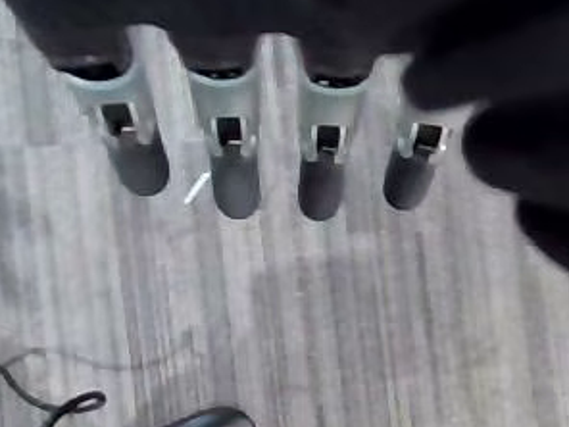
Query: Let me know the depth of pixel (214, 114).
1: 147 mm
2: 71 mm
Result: 1
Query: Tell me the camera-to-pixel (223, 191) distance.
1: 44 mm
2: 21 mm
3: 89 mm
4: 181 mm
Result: 4
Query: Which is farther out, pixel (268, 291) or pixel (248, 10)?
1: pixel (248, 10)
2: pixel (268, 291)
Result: 2
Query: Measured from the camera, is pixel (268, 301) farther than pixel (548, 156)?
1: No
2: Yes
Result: 2
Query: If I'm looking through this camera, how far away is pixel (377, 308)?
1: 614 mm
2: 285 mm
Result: 1
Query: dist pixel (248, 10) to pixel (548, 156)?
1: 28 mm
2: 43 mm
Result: 2
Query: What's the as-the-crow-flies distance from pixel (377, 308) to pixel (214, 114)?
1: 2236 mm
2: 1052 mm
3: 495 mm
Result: 3
